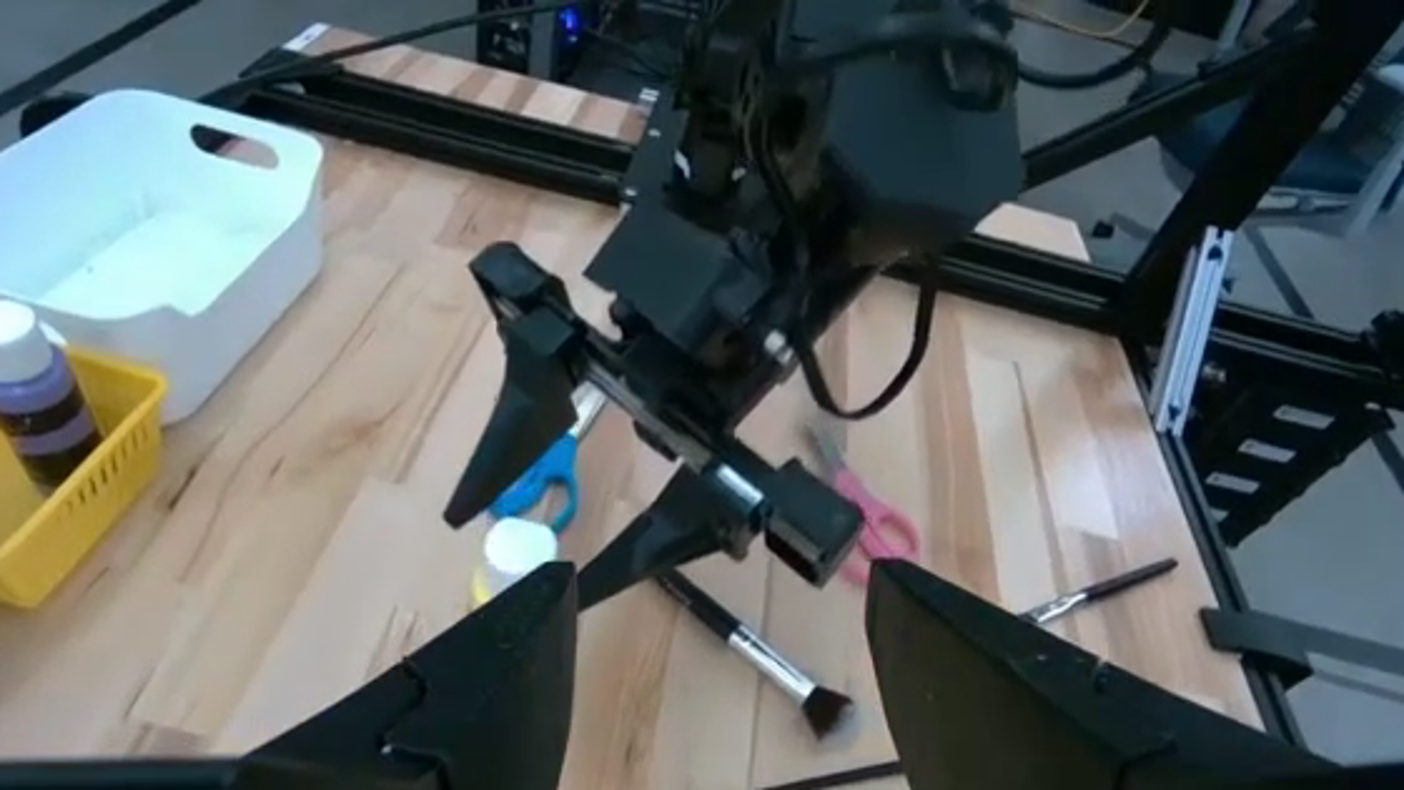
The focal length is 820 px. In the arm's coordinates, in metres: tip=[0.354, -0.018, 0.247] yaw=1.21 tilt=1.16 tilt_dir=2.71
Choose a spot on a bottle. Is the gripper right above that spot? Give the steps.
Bottle: at (23, 379)
Where the gripper would land: below the image
Gap right in the image: about -0.251 m
Gap up in the image: about 0.194 m
Image right, in the arm's axes = (cos(yaw), sin(yaw)) = (cos(1.21), sin(1.21)) = (0.353, 0.936)
Image up, in the arm's axes = (-sin(yaw), cos(yaw)) = (-0.936, 0.353)
Move = gap right * image right + gap up * image up = -0.251 * (0.353, 0.936) + 0.194 * (-0.936, 0.353) = (-0.270, -0.166) m
New position = tip + move = (0.354, -0.018) + (-0.270, -0.166) = (0.084, -0.184) m
Distance to move = sqrt((-0.270)^2 + (-0.166)^2) = 0.317 m
Lined up (within 0.02 m)? 0.317 >= 0.02, so no
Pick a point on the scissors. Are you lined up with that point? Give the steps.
Scissors: at (888, 540)
Where the gripper would land: below the image
Gap right in the image: about 0.160 m
Gap up in the image: about 0.239 m
Image right, in the arm's axes = (cos(yaw), sin(yaw)) = (cos(1.21), sin(1.21)) = (0.353, 0.936)
Image up, in the arm's axes = (-sin(yaw), cos(yaw)) = (-0.936, 0.353)
Move = gap right * image right + gap up * image up = 0.160 * (0.353, 0.936) + 0.239 * (-0.936, 0.353) = (-0.167, 0.234) m
New position = tip + move = (0.354, -0.018) + (-0.167, 0.234) = (0.187, 0.216) m
Distance to move = sqrt((-0.167)^2 + 0.234^2) = 0.287 m
Lined up (within 0.02 m)? 0.287 >= 0.02, so no
